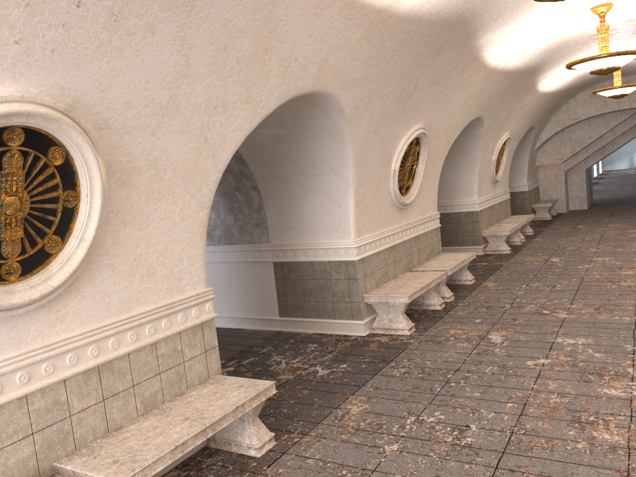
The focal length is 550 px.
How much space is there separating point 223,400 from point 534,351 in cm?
343

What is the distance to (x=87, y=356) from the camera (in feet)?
11.7

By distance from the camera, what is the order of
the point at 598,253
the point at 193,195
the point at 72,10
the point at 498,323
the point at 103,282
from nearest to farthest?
the point at 72,10 → the point at 103,282 → the point at 193,195 → the point at 498,323 → the point at 598,253

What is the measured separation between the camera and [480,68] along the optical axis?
8.33 m

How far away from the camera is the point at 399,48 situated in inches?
231

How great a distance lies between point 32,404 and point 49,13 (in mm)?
2187

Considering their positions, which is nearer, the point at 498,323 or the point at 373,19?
the point at 373,19

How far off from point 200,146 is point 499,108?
850 centimetres

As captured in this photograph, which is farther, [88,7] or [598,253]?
[598,253]

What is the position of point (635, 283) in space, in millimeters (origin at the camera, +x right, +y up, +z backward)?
(4696, -666, -8141)

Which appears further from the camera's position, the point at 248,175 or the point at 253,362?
the point at 248,175

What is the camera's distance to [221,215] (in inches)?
311

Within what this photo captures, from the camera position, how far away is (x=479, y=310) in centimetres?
761

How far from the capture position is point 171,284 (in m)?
4.21

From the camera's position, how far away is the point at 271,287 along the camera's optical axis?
7.65m

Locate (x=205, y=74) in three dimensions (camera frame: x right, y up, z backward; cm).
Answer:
(-79, 116, -388)

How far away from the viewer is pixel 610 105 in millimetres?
16140

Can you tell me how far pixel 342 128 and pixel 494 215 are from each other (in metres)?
8.19

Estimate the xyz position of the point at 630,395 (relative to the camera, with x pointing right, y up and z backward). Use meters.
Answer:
(2.56, -1.29, -4.52)

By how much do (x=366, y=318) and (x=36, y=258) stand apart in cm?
445

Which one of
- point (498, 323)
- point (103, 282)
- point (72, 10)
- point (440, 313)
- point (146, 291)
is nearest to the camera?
point (72, 10)

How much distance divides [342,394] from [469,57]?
5000 mm

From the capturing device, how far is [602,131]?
56.2ft
